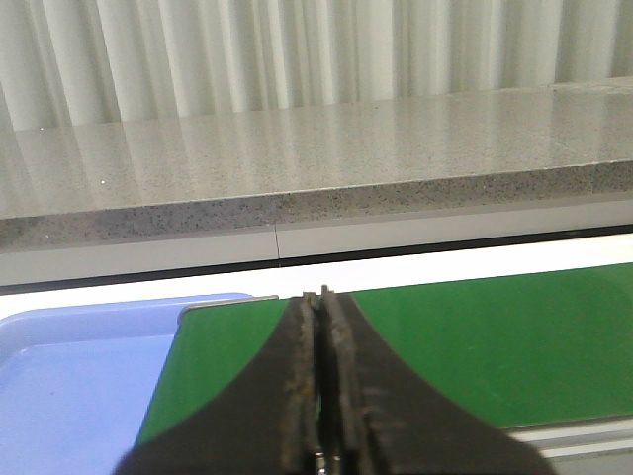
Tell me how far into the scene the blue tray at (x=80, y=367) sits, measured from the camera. 42.7 centimetres
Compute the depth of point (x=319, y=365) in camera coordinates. 10.7 centimetres
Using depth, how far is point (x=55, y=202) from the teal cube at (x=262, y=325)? not in frame
